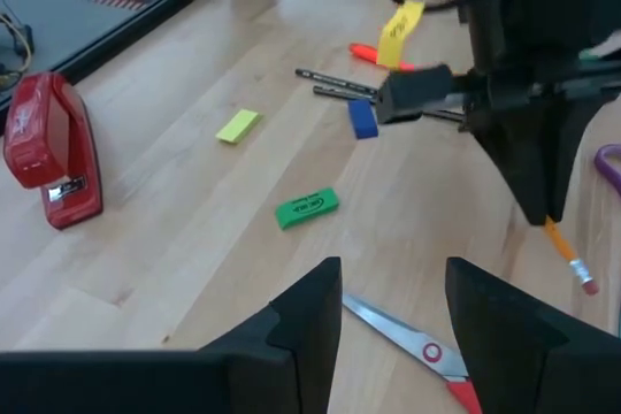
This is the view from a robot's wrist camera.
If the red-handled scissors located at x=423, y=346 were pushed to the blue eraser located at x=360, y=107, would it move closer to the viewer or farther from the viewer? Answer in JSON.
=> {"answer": "farther"}
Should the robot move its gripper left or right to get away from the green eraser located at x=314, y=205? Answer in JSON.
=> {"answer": "right"}
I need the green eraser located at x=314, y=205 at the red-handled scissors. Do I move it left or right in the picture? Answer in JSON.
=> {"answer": "right"}
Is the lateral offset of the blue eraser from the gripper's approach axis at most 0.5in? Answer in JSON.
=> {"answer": false}
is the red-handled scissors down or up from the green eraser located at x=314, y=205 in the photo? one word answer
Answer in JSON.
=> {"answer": "down"}
